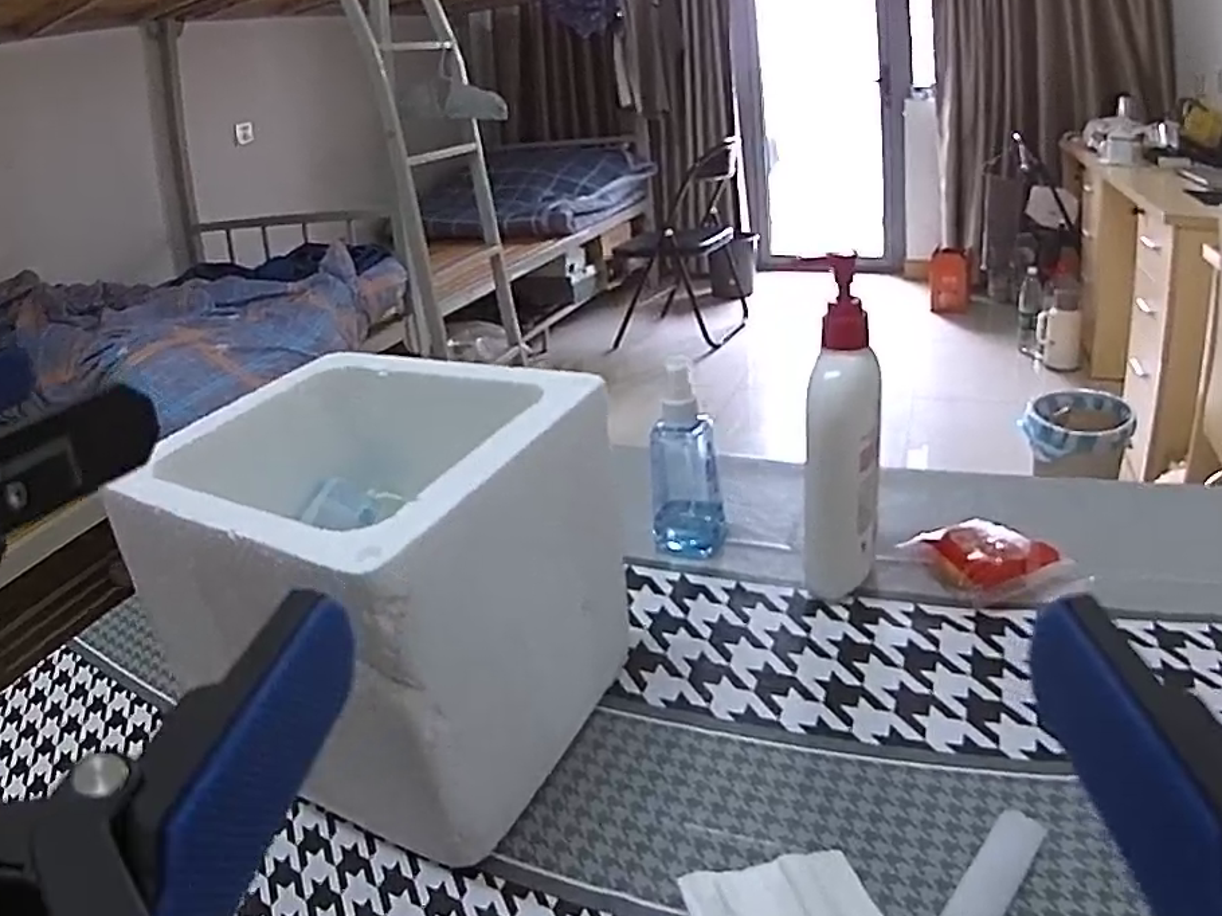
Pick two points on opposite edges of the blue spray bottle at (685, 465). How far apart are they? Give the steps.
Real size ~ 12.9 cm
Edge pixels: (680, 361), (690, 558)
Size in the image = sqrt((690 - 680)**2 + (558 - 361)**2) = 197 px
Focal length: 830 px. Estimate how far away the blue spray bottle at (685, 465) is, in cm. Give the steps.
Depth = focal length * real size / size in the image = 830 * 12.9 / 197 = 54.4 cm
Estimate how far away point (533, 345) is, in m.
3.230
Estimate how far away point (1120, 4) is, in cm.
312.0
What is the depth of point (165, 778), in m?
0.064
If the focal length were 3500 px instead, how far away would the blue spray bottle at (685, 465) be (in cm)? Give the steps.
Depth = focal length * real size / size in the image = 3500 * 12.9 / 197 = 229.2 cm
